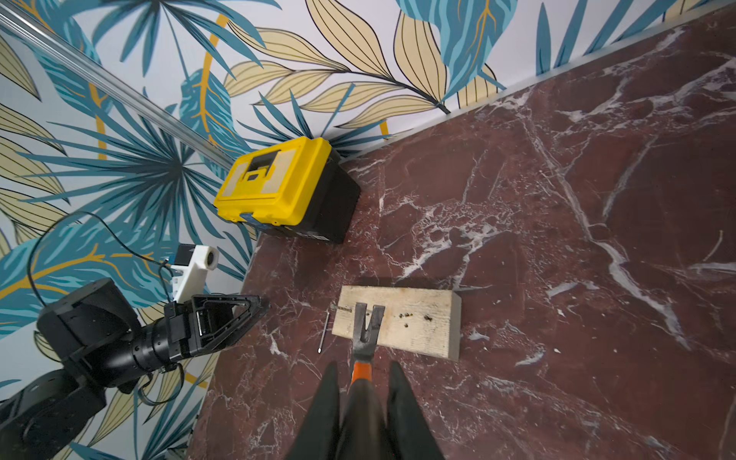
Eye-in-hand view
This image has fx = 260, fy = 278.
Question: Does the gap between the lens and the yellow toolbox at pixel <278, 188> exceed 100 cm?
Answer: Nope.

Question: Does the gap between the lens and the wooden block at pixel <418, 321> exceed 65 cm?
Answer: Nope.

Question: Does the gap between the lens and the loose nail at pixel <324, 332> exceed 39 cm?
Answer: Yep.

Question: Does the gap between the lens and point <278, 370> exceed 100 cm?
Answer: Nope.

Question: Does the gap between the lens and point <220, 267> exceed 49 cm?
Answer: Yep.

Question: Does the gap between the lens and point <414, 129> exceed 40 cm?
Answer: Yep.

